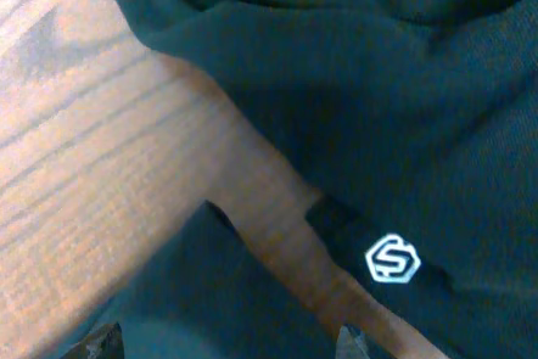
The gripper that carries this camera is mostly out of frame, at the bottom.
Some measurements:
right of the claw: the black garment near [432, 97]? Answer in JSON.
Answer: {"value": true}
Do you know how far the fingertips are from the small pale round logo in millimetres? Answer in JSON.
Answer: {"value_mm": 65}
how far till the fingertips are even with the black garment near [432, 97]
I need it in millimetres. Answer in JSON.
Answer: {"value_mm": 51}
